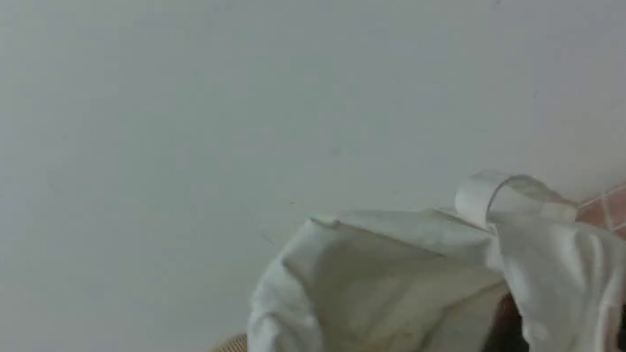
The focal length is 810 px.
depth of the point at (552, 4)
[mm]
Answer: 535 millimetres
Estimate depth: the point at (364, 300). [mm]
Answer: 522 millimetres
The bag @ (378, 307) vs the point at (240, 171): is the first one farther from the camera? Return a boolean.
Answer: False
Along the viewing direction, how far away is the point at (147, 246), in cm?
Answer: 69.2 centimetres
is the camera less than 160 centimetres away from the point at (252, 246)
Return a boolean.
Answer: True
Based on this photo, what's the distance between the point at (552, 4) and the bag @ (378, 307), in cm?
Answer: 22.4 centimetres
